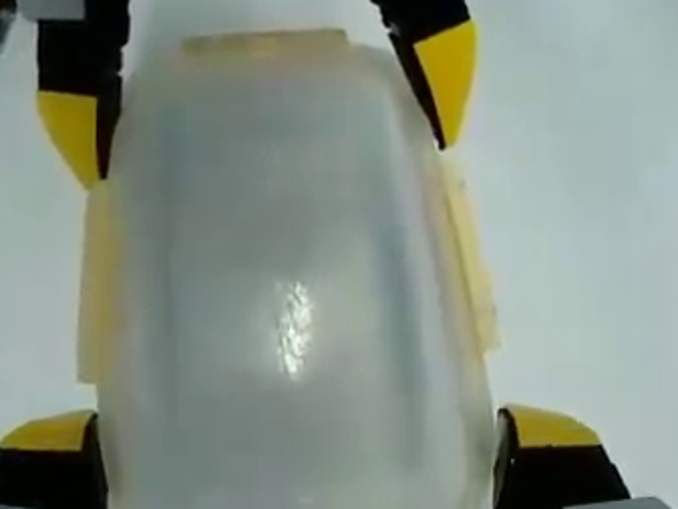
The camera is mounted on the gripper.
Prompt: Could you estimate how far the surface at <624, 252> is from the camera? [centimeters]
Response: ~21.8 cm

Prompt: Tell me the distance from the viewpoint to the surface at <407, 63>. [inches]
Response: ~4.7 in

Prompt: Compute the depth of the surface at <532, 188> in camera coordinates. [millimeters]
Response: ~223 mm

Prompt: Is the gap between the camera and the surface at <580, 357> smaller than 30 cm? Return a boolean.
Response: true

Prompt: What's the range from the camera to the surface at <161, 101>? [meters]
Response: ~0.155 m

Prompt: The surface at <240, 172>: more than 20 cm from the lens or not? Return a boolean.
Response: false

